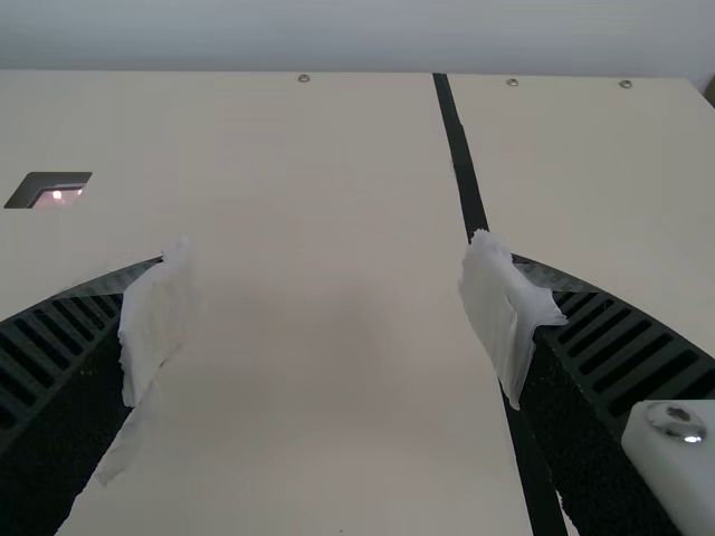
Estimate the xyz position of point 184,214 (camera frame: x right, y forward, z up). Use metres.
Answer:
(-0.154, 0.388, 0.047)

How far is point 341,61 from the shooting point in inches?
22.85

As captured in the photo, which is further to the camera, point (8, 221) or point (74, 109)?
point (74, 109)

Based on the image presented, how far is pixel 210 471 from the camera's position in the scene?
25.7 cm

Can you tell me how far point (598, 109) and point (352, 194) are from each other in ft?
1.046

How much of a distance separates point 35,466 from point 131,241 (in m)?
0.337

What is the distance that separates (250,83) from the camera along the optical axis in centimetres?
52.4

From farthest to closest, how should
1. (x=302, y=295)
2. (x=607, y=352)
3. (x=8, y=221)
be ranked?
(x=8, y=221) > (x=302, y=295) > (x=607, y=352)

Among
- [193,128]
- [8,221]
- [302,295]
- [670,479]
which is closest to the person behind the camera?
[670,479]

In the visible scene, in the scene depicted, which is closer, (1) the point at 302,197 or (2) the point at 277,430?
(2) the point at 277,430

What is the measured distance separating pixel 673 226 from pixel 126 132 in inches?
21.42

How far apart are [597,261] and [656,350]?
322mm

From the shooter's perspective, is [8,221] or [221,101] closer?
[8,221]

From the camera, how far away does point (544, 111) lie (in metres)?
0.497

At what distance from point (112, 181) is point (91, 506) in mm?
288

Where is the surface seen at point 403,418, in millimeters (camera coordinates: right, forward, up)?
(29, 277, -95)

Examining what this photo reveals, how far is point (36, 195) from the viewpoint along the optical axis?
404 mm

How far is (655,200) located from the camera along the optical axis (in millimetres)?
410

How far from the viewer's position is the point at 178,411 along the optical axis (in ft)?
0.917

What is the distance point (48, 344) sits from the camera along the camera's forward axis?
77 mm

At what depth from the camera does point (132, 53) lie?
1.889ft

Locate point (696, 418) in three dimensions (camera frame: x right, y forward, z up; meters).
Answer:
(0.046, 0.059, -0.020)

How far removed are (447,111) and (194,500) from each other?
1.442ft
